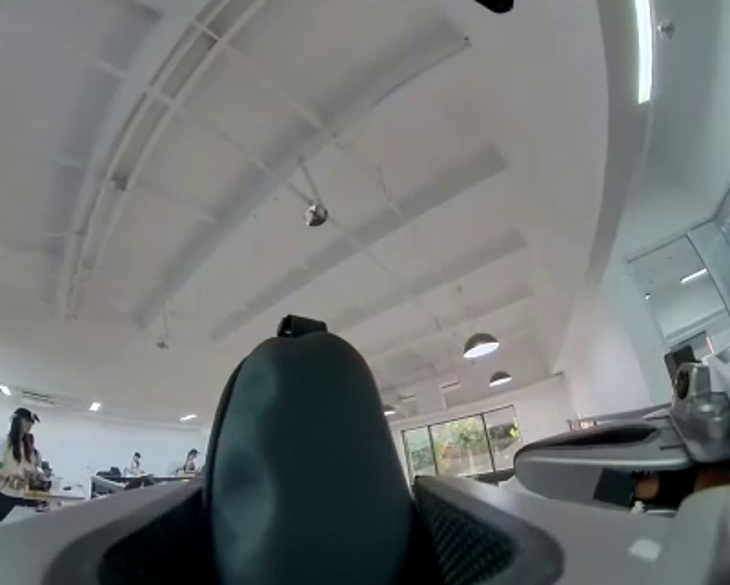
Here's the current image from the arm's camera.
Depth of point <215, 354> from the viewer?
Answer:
5.01 metres
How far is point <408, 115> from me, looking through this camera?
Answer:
2.52 metres
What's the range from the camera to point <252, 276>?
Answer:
3.94 metres
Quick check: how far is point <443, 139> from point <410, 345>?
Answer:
4.32 metres
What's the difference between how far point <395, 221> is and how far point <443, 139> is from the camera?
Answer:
0.78 metres
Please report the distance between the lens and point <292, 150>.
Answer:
2.51 metres
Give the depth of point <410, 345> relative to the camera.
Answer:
6.11 metres
